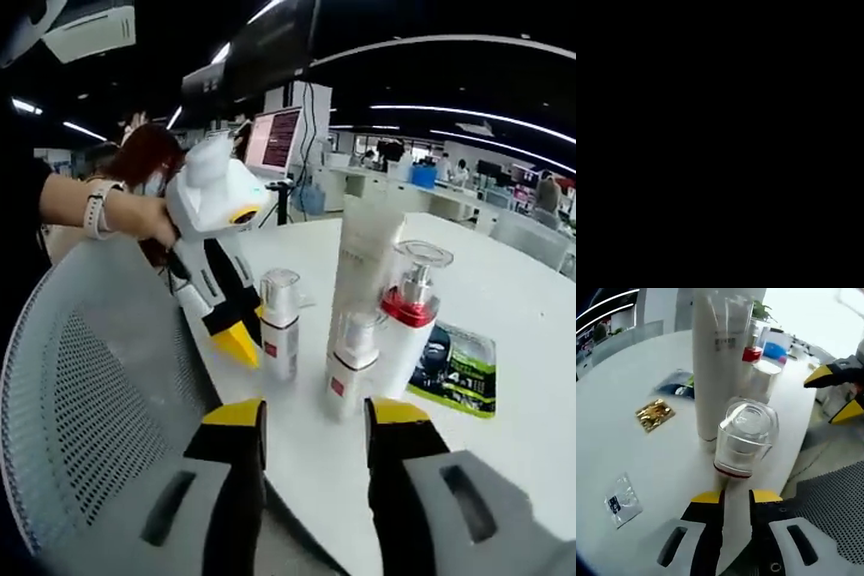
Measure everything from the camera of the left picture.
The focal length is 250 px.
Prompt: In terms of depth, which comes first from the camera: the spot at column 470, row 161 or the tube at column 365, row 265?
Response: The tube at column 365, row 265.

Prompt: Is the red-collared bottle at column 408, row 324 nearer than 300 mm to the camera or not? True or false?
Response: True.

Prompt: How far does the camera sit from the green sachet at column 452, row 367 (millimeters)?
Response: 255 mm.

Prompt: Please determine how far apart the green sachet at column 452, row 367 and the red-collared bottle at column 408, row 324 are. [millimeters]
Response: 174 mm.

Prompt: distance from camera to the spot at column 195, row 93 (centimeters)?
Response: 126.0 cm.

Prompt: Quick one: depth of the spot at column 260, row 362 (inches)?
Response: 11.0 in.

